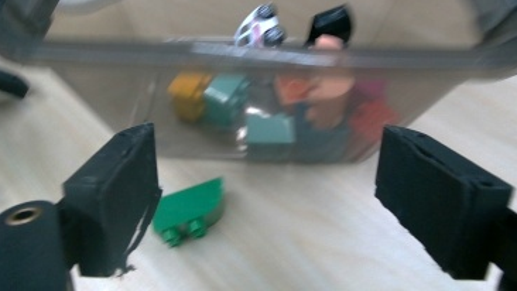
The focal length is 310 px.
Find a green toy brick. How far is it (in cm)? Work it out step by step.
Location: (188, 211)
Edge pixels: (153, 227), (222, 202)
Size in pixels = sqrt((222 - 153)^2 + (227 - 202)^2) = 73 px
Real size ≈ 4.2 cm
Distance = focal length * real size / size in pixels = 310 * 4.2 / 73 = 17.8 cm
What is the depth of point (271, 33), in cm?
23.6
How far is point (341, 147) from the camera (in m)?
0.21
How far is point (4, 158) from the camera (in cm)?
23.4
